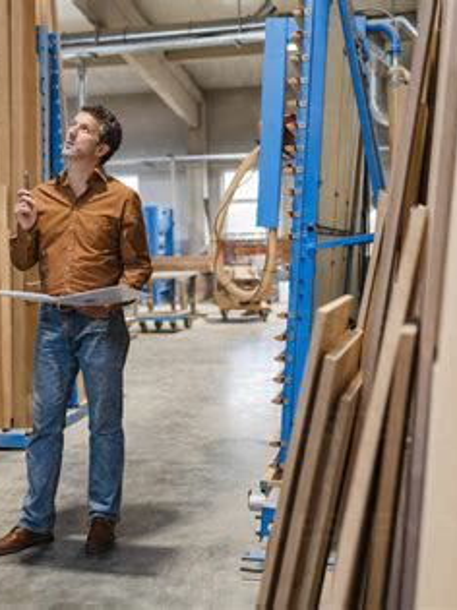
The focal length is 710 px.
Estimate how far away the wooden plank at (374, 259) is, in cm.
195.1
